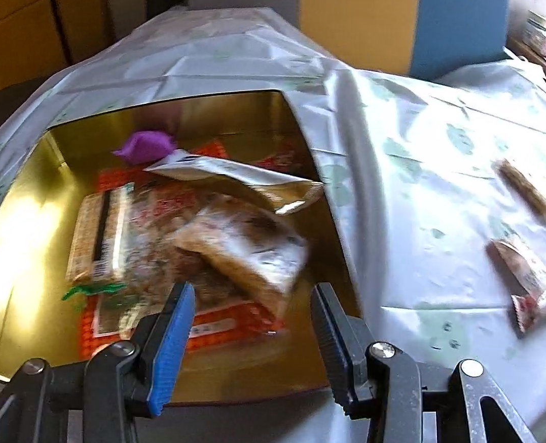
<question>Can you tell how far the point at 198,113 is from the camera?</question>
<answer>Close to 11.9in.</answer>
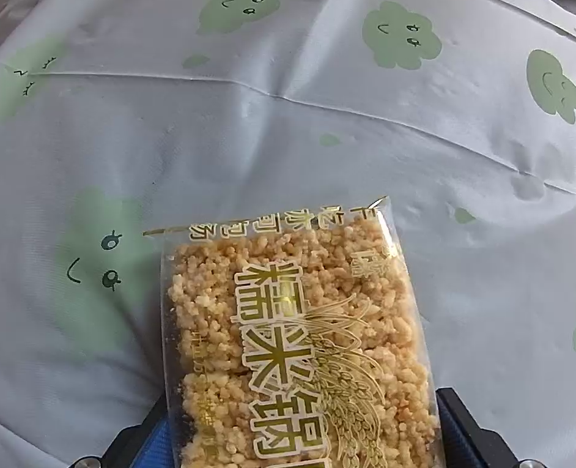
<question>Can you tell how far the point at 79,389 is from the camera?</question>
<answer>Close to 4.2in.</answer>
